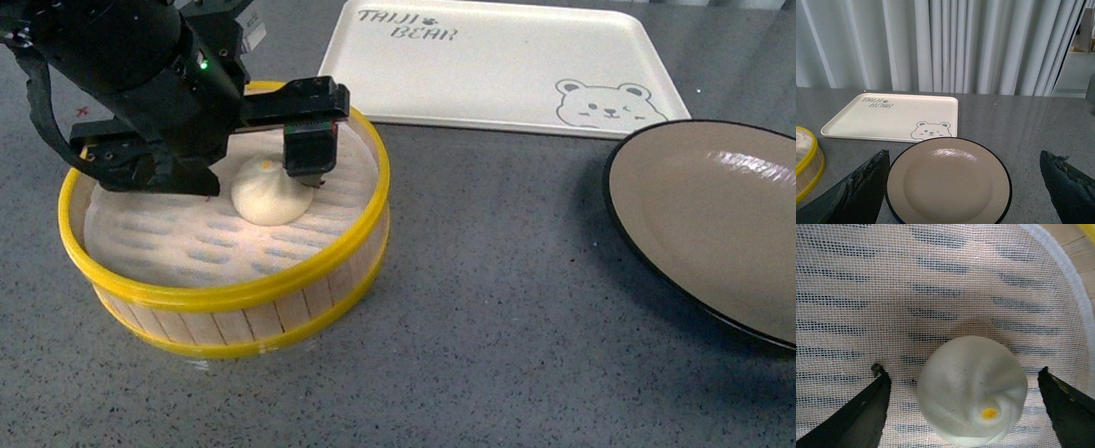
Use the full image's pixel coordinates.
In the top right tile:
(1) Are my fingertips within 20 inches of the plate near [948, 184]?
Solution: yes
